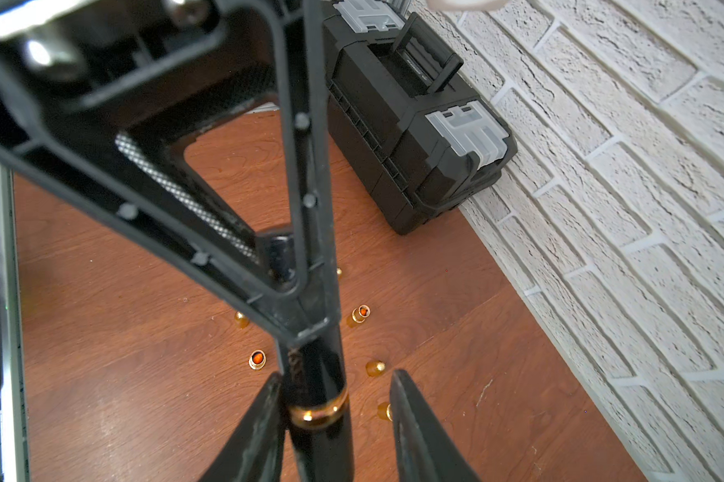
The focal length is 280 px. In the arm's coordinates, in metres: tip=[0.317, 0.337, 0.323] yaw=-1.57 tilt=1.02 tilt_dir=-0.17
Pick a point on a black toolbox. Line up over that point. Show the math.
Black toolbox: at (425, 142)
Where the gripper would land: (343, 389)
Error right in the picture ≈ 0.159 m
Error up in the picture ≈ 0.300 m
Picture right, in the arm's axes = (cos(yaw), sin(yaw)) = (cos(-1.57), sin(-1.57)) = (0.001, -1.000)
Picture up, in the arm's axes = (-sin(yaw), cos(yaw)) = (1.000, 0.001)
Move = error right × picture right + error up × picture up = 0.159 × (0.001, -1.000) + 0.300 × (1.000, 0.001) = (0.300, -0.159) m
Goal = tip + move = (0.317, 0.337) + (0.300, -0.159) = (0.617, 0.178) m
Distance to move = √(0.300² + (-0.159)²) = 0.340 m
Already lined up (within 0.02 m)? 0.340 ≥ 0.02, so no
